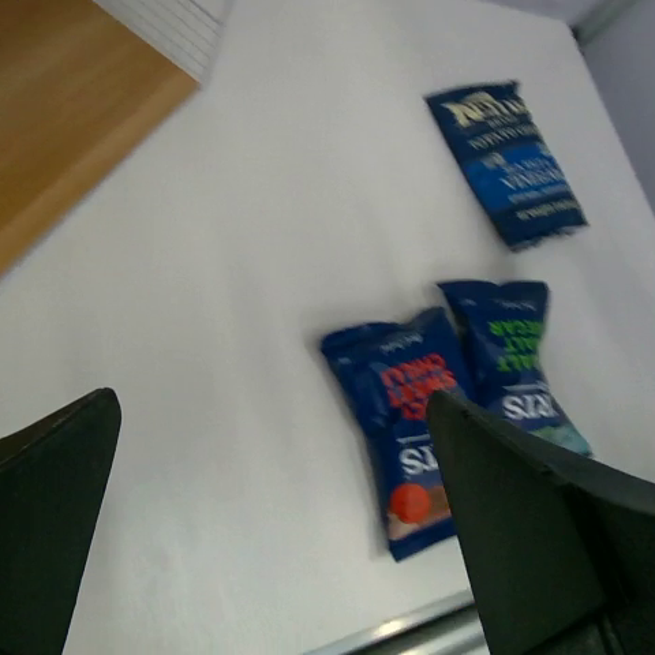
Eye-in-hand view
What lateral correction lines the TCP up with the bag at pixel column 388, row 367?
I'd say 8.5 cm right.
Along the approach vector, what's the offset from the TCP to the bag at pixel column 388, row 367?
17.6 cm forward.
